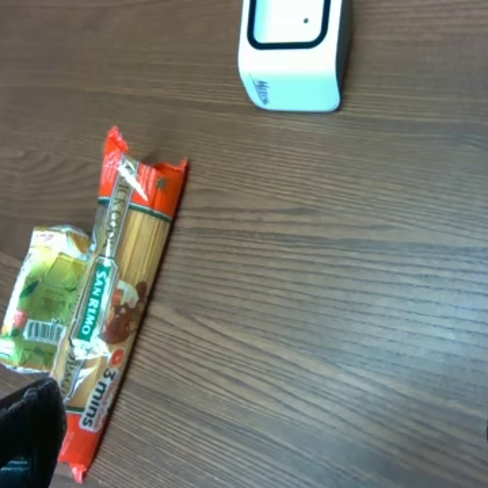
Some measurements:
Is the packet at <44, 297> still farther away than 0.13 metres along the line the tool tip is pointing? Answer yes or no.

Yes.

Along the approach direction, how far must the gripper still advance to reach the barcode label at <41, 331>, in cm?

Around 25.2 centimetres forward.

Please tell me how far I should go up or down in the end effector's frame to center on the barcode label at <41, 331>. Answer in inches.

The gripper should go 6.5 inches down.

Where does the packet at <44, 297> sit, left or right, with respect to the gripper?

Left, I think.

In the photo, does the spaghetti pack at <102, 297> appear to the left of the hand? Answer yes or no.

Yes.

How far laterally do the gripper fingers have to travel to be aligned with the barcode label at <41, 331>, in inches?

About 8.3 inches to the left.

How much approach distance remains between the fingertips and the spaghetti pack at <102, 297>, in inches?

The spaghetti pack at <102, 297>: 9.9 inches.

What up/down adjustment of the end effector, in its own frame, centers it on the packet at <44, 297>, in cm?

You'd move 14.2 centimetres down.

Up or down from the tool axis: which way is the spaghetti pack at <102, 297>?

It's down.

